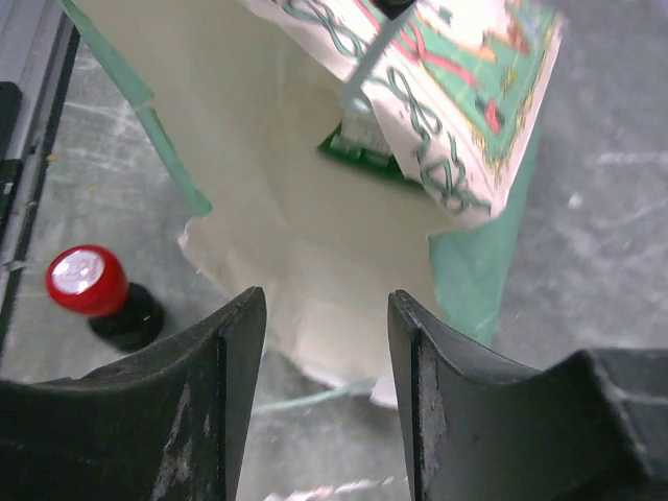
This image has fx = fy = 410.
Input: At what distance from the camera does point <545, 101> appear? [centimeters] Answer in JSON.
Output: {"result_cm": 41.8}
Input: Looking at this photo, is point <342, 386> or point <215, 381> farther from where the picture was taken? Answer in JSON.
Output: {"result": "point <342, 386>"}
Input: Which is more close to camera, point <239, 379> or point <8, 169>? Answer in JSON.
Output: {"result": "point <239, 379>"}
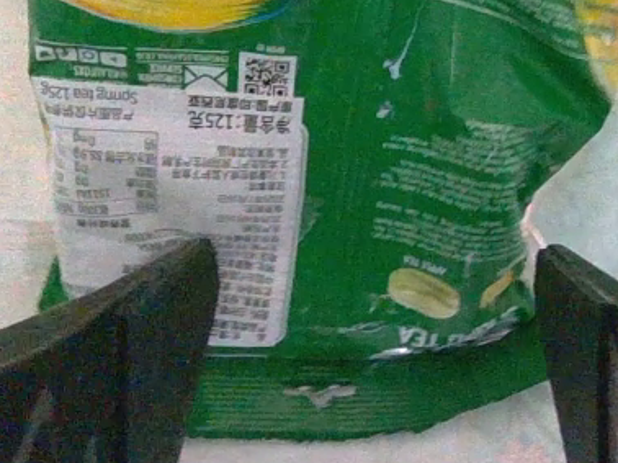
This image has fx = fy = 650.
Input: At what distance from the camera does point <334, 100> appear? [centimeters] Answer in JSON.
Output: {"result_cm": 13.5}
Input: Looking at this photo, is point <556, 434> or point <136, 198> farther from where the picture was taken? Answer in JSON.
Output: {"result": "point <556, 434>"}
